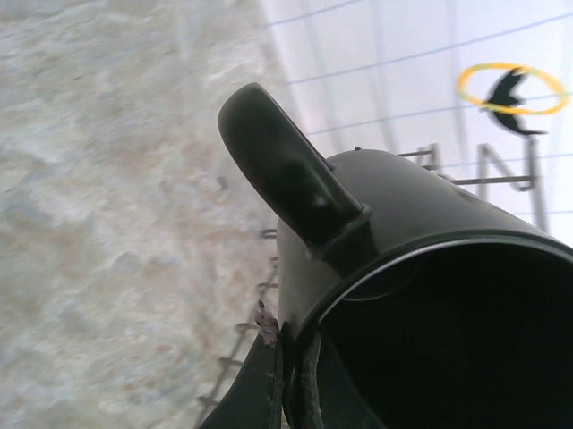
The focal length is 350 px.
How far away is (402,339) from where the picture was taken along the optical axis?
0.15 metres

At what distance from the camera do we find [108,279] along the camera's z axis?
22.5cm

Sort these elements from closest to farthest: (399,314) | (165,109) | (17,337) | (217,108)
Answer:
(399,314) → (17,337) → (165,109) → (217,108)

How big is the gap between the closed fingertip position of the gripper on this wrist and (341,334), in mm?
68

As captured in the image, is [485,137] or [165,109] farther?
[485,137]

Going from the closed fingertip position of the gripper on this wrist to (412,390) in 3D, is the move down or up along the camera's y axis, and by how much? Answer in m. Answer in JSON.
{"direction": "down", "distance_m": 0.036}

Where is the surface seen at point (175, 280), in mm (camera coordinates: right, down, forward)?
(-85, 50, 273)

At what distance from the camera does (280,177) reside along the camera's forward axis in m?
0.08

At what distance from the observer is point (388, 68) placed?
41.1 cm

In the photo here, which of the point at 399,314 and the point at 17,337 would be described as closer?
the point at 399,314

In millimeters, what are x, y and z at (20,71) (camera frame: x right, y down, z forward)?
(-144, -79, 188)

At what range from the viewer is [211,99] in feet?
1.04

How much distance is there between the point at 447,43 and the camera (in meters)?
0.37

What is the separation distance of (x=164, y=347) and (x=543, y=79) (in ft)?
1.45

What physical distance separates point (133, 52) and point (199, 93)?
0.07 meters

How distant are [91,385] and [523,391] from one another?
0.23 meters

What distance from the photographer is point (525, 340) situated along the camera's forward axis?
111mm

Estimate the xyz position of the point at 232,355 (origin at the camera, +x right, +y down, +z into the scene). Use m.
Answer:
(-0.049, 0.129, 0.324)

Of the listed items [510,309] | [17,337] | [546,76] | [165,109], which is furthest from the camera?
[546,76]

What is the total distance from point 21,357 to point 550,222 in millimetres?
550

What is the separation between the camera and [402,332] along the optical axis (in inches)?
5.86

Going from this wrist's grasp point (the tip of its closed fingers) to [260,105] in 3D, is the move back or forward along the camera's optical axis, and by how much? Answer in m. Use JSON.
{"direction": "back", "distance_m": 0.020}

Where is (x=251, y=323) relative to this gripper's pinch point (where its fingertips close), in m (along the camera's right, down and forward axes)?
(-0.035, 0.074, 0.254)

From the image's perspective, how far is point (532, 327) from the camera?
0.361 ft

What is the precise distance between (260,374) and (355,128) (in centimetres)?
44.6

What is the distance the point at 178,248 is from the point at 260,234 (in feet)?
0.36

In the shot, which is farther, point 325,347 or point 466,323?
point 466,323
